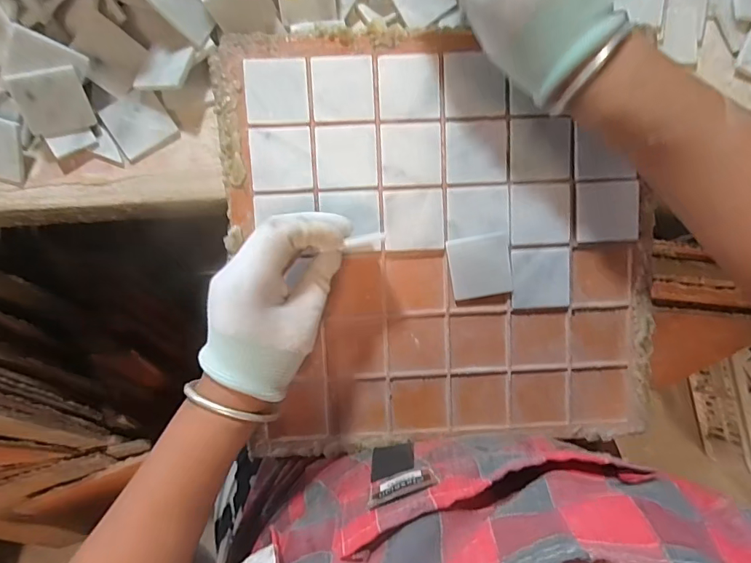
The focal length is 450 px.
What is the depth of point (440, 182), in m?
0.362
